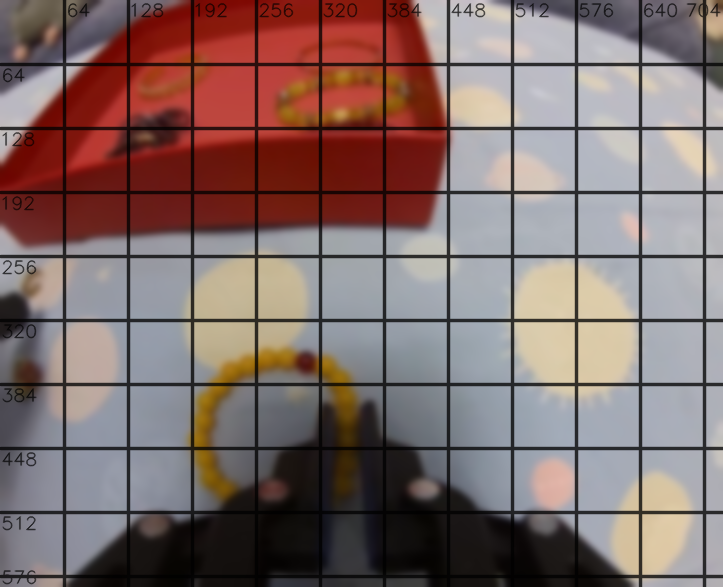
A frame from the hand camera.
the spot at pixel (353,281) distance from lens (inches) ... 6.1
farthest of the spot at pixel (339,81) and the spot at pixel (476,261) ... spot at pixel (339,81)
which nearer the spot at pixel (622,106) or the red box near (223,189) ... red box near (223,189)
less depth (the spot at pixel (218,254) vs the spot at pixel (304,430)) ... spot at pixel (304,430)
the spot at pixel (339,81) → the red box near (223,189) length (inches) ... 5.0
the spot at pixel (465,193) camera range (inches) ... 6.9
